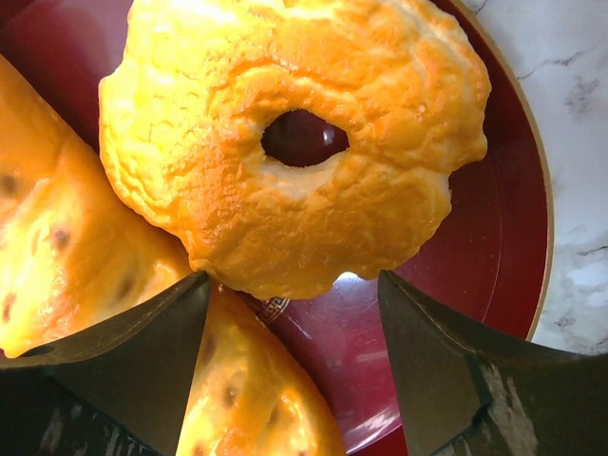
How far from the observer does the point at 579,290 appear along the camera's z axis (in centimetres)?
20.1

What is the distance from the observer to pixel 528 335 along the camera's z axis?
176 mm

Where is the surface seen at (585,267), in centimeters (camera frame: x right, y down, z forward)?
(14.9, 2.0, 19.7)

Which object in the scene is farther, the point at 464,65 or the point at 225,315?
the point at 225,315

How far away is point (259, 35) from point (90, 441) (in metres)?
0.115

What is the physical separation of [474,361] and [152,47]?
12.8 centimetres

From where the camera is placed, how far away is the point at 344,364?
20.8 cm

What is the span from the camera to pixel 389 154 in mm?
131

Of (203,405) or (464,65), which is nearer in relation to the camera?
(464,65)

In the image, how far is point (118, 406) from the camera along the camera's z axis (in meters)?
0.078

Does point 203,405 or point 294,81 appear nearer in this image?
point 294,81

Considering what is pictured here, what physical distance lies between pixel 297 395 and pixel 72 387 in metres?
0.129

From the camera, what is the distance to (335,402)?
0.216m

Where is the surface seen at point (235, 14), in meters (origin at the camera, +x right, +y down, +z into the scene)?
(-0.022, -0.067, 0.116)

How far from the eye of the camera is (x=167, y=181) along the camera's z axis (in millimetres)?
132

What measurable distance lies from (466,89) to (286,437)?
0.526 feet

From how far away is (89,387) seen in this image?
0.068 metres

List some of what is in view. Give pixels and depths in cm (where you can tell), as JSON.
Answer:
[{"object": "red plate", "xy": [475, 247], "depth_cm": 18.7}, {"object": "ring-shaped bun", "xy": [285, 142]}]
